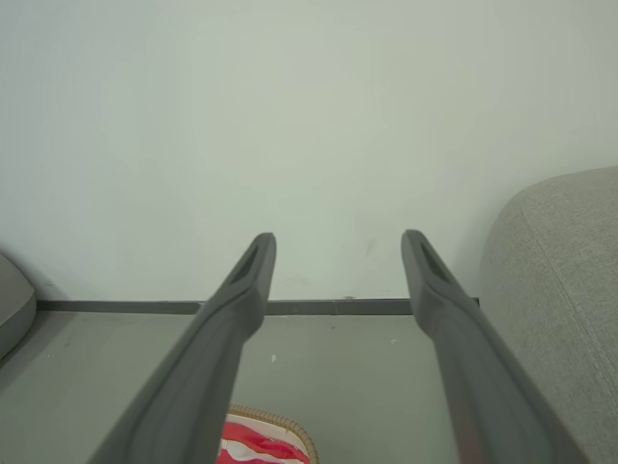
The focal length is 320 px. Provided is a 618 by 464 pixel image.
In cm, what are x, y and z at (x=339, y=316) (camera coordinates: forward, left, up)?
(70.4, -7.0, -18.7)

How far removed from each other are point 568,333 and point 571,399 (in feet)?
0.150

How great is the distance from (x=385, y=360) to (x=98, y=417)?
599mm

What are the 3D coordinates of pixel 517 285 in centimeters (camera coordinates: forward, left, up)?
(30.4, -20.7, -5.3)

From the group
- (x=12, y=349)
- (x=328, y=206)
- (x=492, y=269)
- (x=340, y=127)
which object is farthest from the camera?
(x=12, y=349)

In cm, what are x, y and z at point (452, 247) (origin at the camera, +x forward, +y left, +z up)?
(52.7, -24.3, -2.6)

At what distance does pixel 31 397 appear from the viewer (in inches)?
29.59

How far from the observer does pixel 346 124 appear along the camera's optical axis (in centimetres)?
44.8

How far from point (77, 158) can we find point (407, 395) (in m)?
0.750

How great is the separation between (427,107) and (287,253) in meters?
0.367

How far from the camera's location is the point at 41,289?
99.3cm

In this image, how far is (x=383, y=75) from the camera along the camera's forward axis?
39.7cm

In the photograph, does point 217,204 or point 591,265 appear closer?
point 591,265

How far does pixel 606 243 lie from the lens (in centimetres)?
24.1

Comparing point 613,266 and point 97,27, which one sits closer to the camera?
point 613,266

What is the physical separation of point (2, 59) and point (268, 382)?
741mm

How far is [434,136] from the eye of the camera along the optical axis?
16.73 inches

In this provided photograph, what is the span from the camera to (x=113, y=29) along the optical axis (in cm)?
45.9

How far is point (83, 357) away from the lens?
819 millimetres

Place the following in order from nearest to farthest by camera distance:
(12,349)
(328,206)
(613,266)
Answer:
(613,266), (328,206), (12,349)

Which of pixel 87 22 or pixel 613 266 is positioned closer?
pixel 613 266

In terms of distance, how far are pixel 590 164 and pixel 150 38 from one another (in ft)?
2.044

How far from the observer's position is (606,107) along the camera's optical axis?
0.347m
